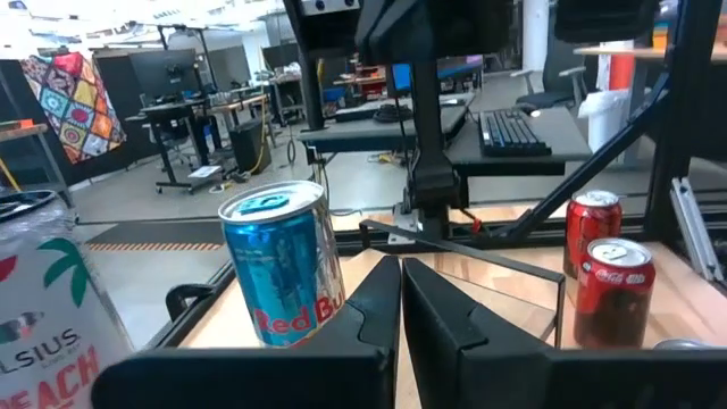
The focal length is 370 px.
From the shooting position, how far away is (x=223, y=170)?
4323 mm

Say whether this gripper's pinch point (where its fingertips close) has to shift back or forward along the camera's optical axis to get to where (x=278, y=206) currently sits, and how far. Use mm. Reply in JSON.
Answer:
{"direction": "forward", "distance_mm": 67}

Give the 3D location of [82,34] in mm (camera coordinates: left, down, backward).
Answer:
(3459, -2107, -4426)

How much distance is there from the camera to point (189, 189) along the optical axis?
4166 millimetres

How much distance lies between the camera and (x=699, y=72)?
488 mm

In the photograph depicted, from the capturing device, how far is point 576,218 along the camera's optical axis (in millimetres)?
498

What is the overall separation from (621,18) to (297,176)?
3932 mm

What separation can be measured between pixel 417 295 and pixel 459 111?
1.129 meters

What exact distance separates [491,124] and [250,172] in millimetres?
3681

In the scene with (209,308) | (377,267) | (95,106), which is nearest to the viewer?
(377,267)

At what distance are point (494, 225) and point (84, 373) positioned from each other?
63.4 cm

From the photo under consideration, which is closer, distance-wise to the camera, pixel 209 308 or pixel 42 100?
pixel 209 308

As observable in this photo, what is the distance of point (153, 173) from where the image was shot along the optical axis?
4.994 m

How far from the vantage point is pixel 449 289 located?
8.2 centimetres

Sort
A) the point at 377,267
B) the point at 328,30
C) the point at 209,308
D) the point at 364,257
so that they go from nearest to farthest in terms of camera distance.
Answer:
the point at 377,267 < the point at 328,30 < the point at 364,257 < the point at 209,308

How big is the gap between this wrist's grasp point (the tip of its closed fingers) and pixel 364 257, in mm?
284

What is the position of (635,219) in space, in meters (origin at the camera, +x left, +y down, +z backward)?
(-0.461, 0.021, -0.624)

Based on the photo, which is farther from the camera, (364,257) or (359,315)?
(364,257)

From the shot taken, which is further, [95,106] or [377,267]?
[95,106]

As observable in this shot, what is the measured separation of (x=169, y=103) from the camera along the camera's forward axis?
3788 millimetres

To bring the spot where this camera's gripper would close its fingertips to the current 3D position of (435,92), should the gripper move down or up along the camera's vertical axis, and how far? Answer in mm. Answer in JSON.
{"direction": "up", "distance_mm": 196}

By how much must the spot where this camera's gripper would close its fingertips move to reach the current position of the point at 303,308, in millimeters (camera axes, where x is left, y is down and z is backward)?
(41, 31, -74)

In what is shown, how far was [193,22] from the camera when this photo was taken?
469.5cm

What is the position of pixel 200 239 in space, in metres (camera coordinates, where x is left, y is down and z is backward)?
(1.335, 0.251, -2.945)

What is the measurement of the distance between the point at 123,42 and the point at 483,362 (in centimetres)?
586.1

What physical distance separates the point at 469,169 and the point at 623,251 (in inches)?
22.28

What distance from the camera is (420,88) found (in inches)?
22.12
